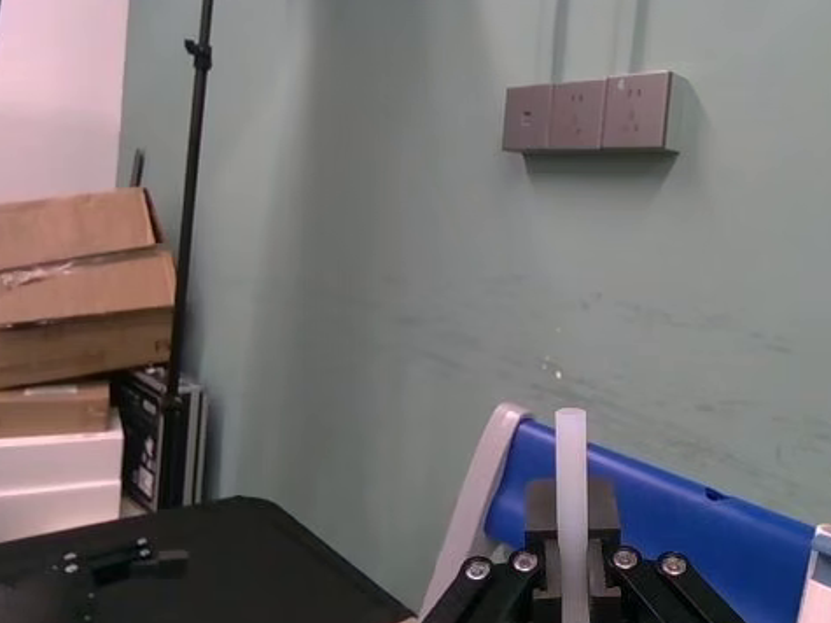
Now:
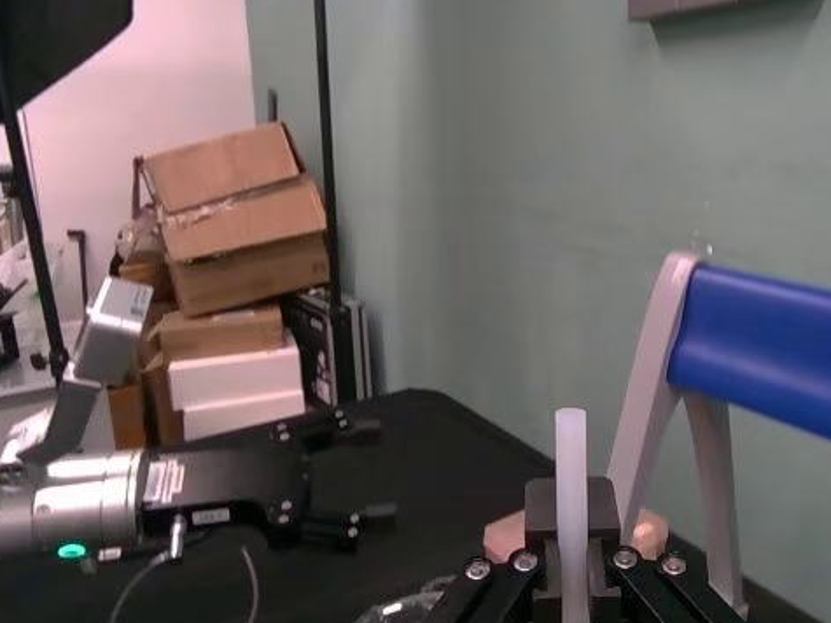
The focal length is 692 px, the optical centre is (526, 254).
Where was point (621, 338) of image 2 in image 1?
[468, 454]
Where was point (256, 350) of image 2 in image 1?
[71, 432]
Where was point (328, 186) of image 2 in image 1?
[181, 264]
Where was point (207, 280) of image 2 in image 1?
[26, 349]
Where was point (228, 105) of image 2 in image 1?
[87, 161]
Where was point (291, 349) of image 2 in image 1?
[114, 432]
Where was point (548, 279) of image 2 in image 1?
[402, 386]
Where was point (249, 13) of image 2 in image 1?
[128, 70]
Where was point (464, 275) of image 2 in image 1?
[317, 372]
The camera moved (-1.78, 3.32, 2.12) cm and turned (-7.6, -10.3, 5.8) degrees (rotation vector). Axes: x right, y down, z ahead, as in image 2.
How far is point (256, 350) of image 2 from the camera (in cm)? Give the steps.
Match in image 1: (71, 432)
Lens distortion: small
Corrected for the turn = (71, 432) rotated by (7.6, 10.3, -5.8) degrees = (254, 359)
Parallax in y = 359 - 350 = 9 px, too small to triangulate
Estimated depth ≈ 173.7 cm
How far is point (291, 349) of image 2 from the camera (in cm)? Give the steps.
Match in image 1: (114, 432)
Lens distortion: small
Corrected for the turn = (114, 432) rotated by (7.6, 10.3, -5.8) degrees = (289, 357)
Parallax in y = 357 - 349 = 8 px, too small to triangulate
Estimated depth ≈ 174.3 cm
